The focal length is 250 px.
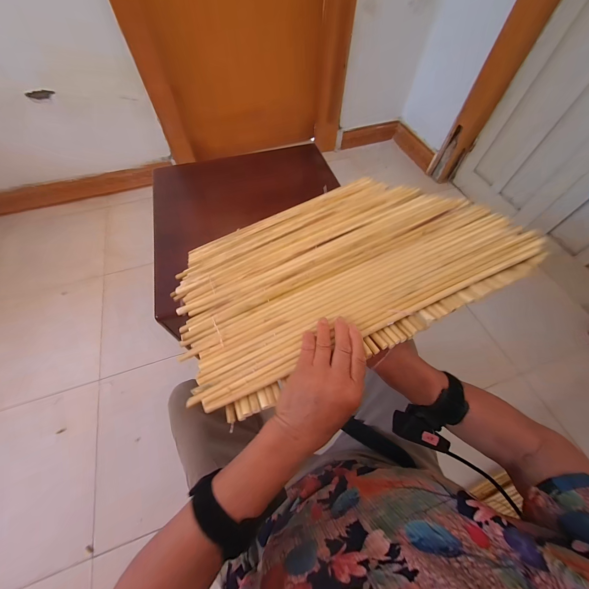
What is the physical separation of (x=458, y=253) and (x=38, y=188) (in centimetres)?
175.8

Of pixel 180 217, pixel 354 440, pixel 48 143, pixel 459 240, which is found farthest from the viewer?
pixel 48 143

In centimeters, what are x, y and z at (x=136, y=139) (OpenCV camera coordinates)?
(-85.9, -84.4, 135.8)

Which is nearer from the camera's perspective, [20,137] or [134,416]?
[134,416]

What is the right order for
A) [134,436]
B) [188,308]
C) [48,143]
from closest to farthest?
[188,308]
[134,436]
[48,143]

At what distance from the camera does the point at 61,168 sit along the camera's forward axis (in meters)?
1.23

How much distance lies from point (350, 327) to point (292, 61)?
1.52 metres

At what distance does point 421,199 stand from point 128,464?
110.5 cm

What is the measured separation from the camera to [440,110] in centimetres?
121.0

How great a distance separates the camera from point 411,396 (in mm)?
319

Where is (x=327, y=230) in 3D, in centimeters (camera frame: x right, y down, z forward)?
(6.2, -12.0, 46.8)

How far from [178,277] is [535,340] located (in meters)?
1.12

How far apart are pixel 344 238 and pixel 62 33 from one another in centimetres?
151.1

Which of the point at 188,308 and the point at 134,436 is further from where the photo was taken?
the point at 134,436

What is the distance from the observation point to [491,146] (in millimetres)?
1117

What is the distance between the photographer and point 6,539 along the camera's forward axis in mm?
720

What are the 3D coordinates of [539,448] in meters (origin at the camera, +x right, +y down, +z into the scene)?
(0.265, 0.167, 0.270)

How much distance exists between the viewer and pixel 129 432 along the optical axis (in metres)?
0.82

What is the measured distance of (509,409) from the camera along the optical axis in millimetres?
300

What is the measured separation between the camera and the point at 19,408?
887mm

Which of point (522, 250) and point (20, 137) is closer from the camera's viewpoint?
point (522, 250)

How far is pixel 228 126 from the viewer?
1483mm

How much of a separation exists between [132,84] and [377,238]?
153.1 centimetres
